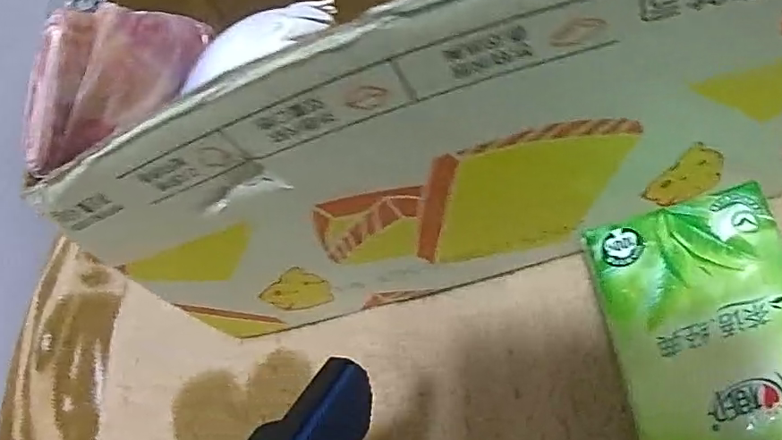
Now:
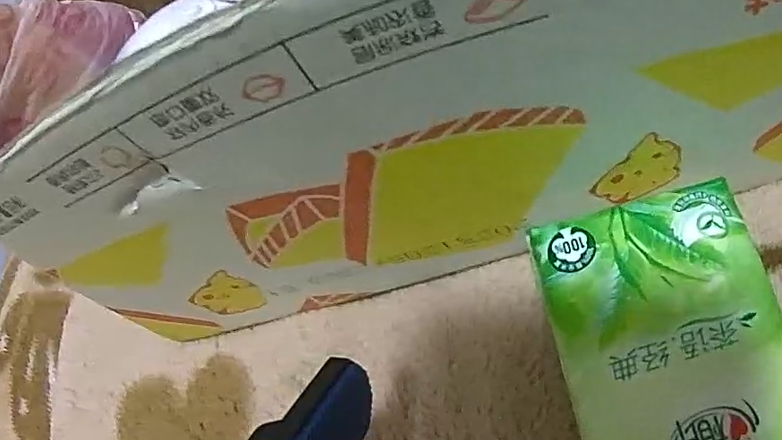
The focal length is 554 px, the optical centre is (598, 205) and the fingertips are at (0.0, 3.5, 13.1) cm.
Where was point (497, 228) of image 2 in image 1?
[556, 229]
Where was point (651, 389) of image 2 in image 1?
[694, 364]
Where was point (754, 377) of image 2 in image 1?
out of view
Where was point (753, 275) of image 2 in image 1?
out of view
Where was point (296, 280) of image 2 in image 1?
[366, 277]
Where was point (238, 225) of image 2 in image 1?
[321, 223]
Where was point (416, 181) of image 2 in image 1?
[491, 184]
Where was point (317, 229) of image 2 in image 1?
[394, 227]
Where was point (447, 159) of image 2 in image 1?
[521, 164]
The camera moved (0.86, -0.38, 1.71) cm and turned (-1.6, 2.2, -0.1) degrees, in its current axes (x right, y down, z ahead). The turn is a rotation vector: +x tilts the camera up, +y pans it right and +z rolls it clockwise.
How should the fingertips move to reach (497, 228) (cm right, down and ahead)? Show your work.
Same point in image 1: (556, 229)
Lens distortion: small
With the camera's turn undone = (556, 229) rotated by (1.6, -2.2, 0.1) degrees = (535, 213)
Parallax in x = 535 - 497 = 38 px
Pixels from centre = 535 - 598 = -63 px
Depth = (focal length × move right - pixels from centre × move ahead) / parallax = (554 × 0.86 - (-63) × 1.71) / 38 = (476.44 - (-107.73)) / 38 = 584.17 / 38 = 15.4 cm
Right of the camera = (x - centre x) × depth / focal length = (497 - 598) × 15.4 / 554 = -2.8 cm
Down from the camera = (y - centre y) × depth / focal length = (228 - 205) × 15.4 / 554 = 0.6 cm
Offset = (right, down, depth) - fingertips = (-2.8, 0.6, 15.4) - (0.0, 3.5, 13.1) = (-2.8, -2.9, 2.3) cm
Between the fingers? no
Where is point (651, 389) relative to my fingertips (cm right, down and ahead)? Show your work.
Same point in image 1: (694, 364)
Lens distortion: small
With the camera's turn undone = (694, 364) rotated by (1.6, -2.2, 0.1) degrees = (671, 347)
Parallax in y = 347 - 389 = -42 px
Pixels from centre = 347 - 205 = 142 px
Depth = (focal length × move down - pixels from centre × move ahead) / parallax = (554 × (-0.38) - 142 × 1.71) / (-42) = (-210.52 - 242.82) / (-42) = -453.34 / (-42) = 10.8 cm
Right of the camera = (x - centre x) × depth / focal length = (651 - 598) × 10.8 / 554 = 1.0 cm
Down from the camera = (y - centre y) × depth / focal length = (389 - 205) × 10.8 / 554 = 3.6 cm
Offset = (right, down, depth) - fingertips = (1.0, 3.6, 10.8) - (0.0, 3.5, 13.1) = (1.0, 0.1, -2.3) cm
Between the fingers? yes
